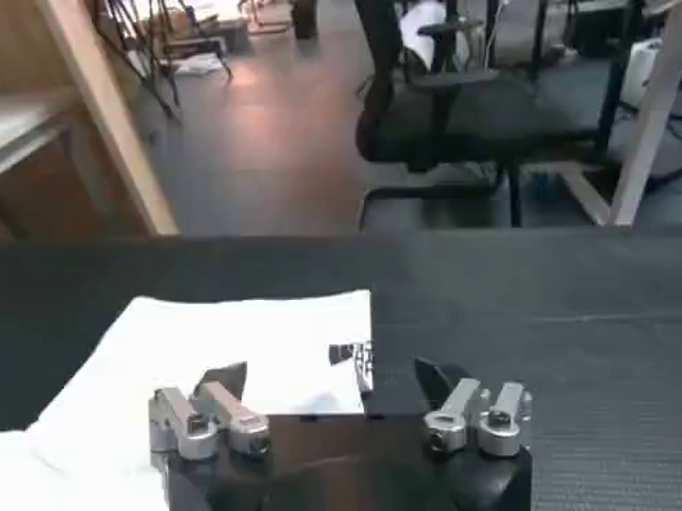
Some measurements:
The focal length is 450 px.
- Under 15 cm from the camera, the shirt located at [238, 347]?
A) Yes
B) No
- B
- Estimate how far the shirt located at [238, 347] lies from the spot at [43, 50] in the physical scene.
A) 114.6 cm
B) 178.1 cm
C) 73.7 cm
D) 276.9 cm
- A
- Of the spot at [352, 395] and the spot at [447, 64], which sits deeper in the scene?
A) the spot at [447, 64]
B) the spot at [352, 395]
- A
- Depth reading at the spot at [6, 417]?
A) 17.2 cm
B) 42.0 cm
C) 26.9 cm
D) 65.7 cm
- C
